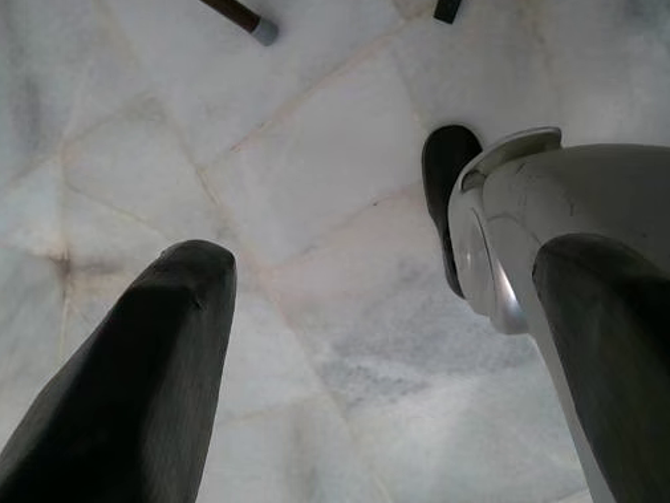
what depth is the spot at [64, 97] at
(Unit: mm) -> The distance from the camera to the spot at [64, 97] is 622 millimetres.
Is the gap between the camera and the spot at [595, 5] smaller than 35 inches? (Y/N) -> Y
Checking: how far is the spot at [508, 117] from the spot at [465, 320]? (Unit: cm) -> A string stretched from the spot at [508, 117] to the spot at [465, 320] would measure 23.5 centimetres.
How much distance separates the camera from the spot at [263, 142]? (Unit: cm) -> The distance from the camera to the spot at [263, 142] is 60.2 centimetres.
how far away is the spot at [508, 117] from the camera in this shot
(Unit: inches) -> The camera is separated from the spot at [508, 117] by 22.0 inches.
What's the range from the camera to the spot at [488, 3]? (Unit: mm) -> The range from the camera to the spot at [488, 3] is 531 millimetres.
